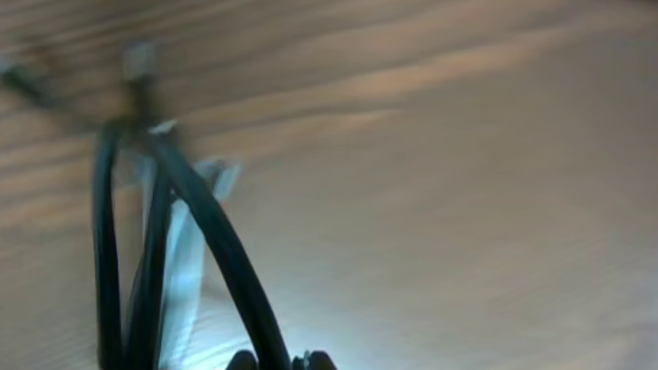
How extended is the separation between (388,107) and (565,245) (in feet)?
0.43

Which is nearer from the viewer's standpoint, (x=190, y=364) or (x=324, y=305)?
(x=190, y=364)

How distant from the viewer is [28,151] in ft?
0.68

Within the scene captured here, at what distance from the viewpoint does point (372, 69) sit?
25.6cm

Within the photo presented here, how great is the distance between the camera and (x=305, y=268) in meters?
0.24

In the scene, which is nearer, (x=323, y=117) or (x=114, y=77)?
(x=114, y=77)

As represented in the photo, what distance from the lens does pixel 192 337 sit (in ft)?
0.73

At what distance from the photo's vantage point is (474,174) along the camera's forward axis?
269 mm

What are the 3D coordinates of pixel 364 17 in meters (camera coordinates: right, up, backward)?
(0.018, 0.088, -0.256)

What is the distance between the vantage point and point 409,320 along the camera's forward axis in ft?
0.84

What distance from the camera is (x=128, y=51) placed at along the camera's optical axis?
223 millimetres

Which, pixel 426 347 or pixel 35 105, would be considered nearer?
pixel 35 105

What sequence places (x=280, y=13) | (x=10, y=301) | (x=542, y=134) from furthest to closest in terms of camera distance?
(x=542, y=134) → (x=280, y=13) → (x=10, y=301)

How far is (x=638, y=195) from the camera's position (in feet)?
0.97

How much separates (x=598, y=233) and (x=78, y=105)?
295mm

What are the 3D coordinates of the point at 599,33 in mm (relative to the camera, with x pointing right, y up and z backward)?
(157, 88, -294)

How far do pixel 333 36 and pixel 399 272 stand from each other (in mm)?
130

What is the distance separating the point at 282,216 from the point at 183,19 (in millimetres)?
110

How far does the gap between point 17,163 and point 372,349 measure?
200mm

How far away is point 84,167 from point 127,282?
0.194 feet

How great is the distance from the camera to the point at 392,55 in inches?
10.20

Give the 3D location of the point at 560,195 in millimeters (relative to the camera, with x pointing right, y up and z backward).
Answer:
(133, -6, -283)

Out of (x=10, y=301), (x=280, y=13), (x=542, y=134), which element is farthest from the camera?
(x=542, y=134)
